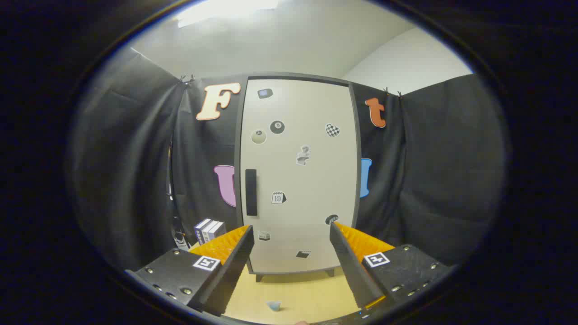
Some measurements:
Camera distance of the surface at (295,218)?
Depth: 42.4 centimetres.
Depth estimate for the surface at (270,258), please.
That's 42.8 centimetres.
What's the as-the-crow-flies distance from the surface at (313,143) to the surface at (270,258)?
Best guess: 47.2 centimetres.
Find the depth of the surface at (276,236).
I'd estimate 42.2 centimetres.
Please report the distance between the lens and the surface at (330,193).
About 43.0 centimetres.
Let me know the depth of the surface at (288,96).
Somewhere near 40.2 centimetres.
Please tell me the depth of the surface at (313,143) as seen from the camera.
Roughly 41.6 centimetres.
